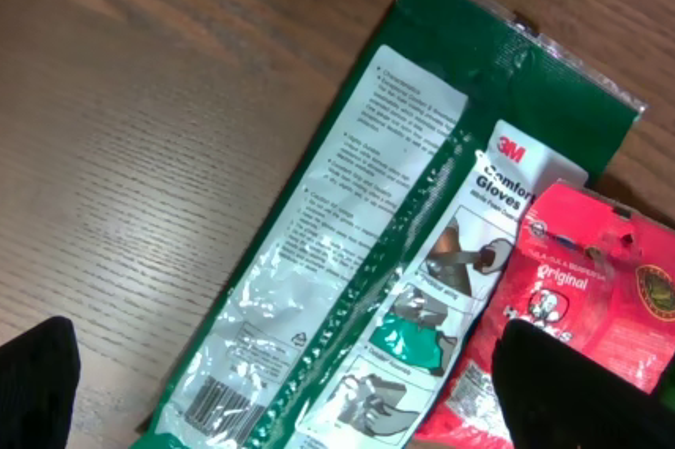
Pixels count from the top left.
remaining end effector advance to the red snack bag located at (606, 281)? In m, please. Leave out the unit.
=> 0.129
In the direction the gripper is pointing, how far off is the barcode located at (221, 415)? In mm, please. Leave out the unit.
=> 120
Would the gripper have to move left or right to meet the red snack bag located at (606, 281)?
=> right
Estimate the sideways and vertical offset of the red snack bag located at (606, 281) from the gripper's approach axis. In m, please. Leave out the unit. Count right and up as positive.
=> +0.159, -0.088
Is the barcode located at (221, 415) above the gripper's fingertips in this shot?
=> no
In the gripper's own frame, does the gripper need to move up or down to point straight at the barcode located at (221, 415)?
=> down
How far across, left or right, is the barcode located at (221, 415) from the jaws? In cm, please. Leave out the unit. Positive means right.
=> -3.3
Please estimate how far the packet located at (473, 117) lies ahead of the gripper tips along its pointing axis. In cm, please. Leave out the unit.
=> 16.5
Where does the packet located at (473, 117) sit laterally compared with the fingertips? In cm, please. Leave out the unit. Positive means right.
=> +9.4
